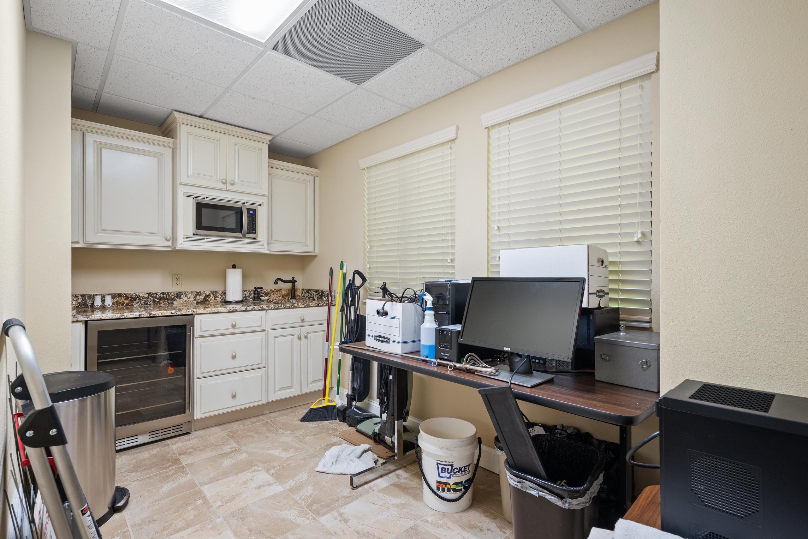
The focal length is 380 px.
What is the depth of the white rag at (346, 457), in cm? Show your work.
Edges: (320, 460), (377, 460)
Actual size ≈ 34.7 cm
Size in the image = 377 − 320 = 57 px
Depth = focal length × actual size ÷ size in the image = 380 × 34.7 ÷ 57 = 231.3 cm
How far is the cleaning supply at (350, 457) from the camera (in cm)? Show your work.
Edges: (321, 459), (377, 459)
Actual size ≈ 34.7 cm
Size in the image = 377 − 321 = 56 px
Depth = focal length × actual size ÷ size in the image = 380 × 34.7 ÷ 56 = 235.5 cm
